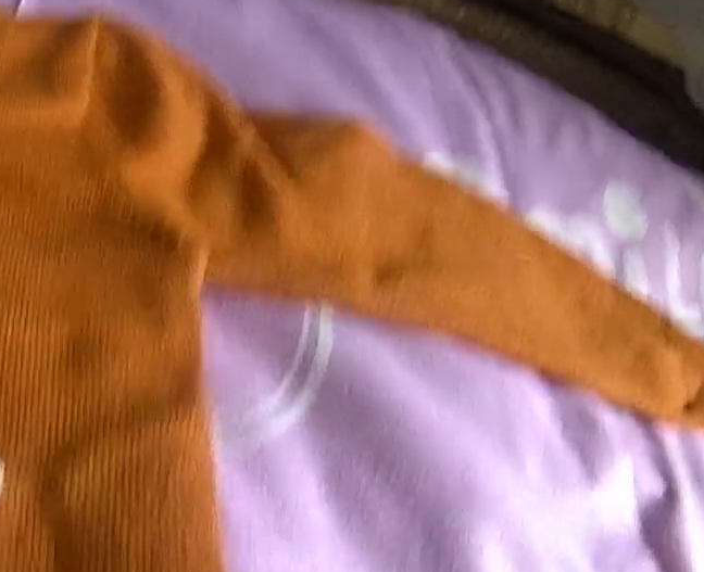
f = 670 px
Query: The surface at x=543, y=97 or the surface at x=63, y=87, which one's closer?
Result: surface at x=63, y=87
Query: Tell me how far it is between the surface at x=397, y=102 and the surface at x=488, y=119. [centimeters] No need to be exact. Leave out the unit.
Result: 5
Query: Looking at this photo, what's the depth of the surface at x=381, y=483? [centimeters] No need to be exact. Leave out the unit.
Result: 16
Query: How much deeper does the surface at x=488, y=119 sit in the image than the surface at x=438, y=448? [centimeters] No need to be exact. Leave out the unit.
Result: 14
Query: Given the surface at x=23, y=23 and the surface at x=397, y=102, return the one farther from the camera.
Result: surface at x=397, y=102
